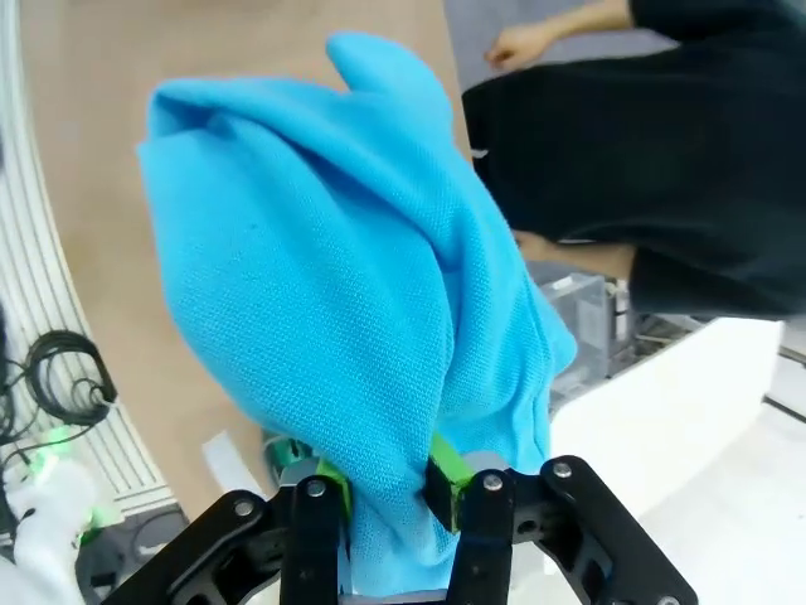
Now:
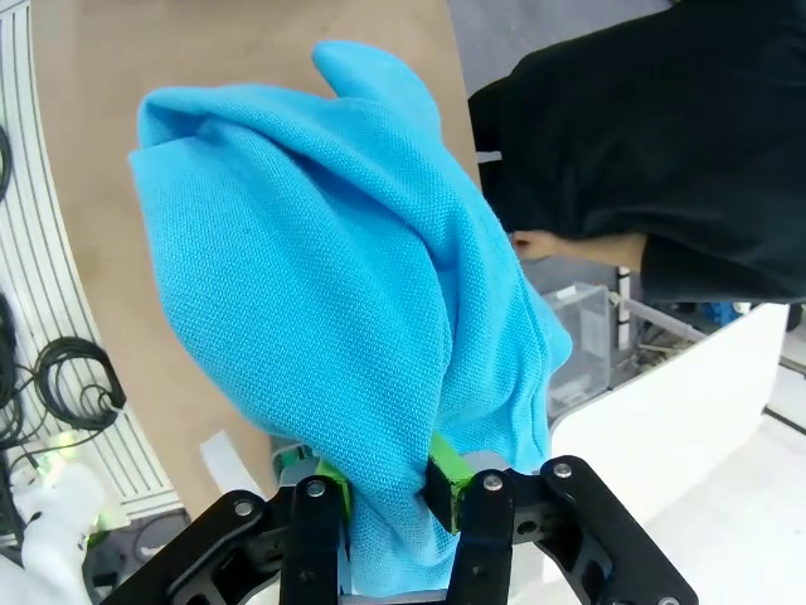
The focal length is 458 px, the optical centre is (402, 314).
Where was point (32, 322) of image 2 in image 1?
[22, 315]
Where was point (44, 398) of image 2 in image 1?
[36, 394]
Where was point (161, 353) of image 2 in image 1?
[152, 345]
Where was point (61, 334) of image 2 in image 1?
[51, 328]
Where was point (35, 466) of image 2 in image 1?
[28, 463]
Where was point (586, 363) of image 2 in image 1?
[583, 355]
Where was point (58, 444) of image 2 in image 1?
[50, 440]
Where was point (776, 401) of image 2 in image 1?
[776, 390]
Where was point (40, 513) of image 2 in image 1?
[33, 510]
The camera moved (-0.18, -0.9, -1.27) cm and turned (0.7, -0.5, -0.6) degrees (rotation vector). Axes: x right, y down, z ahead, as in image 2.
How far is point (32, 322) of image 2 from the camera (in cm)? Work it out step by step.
In image 1: (22, 315)
Lens distortion: too large to triangulate
Estimated depth ≈ 60.3 cm
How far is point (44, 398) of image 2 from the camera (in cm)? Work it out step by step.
In image 1: (36, 394)
Lens distortion: too large to triangulate
Estimated depth ≈ 63.1 cm
